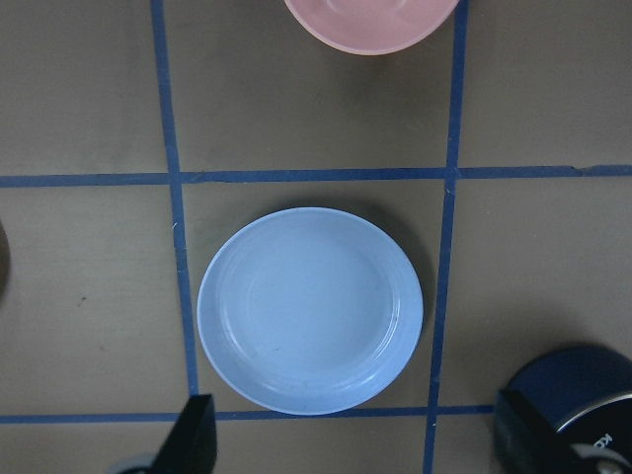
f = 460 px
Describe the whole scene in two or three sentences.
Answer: A pale blue plate sits near the middle of a gray surface marked with a grid of dark blue lines. Part of a pink dish shows at the top edge, and a dark blue rounded object is partly visible at the lower right. Dark gripper fingers reach in from the bottom of the view.
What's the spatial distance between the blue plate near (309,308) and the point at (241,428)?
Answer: approximately 151 mm
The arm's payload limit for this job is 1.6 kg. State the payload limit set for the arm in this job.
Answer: 1.6 kg
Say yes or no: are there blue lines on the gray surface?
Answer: Yes, there are.
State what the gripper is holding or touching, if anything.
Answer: The gripper does not appear to be holding or touching anything.
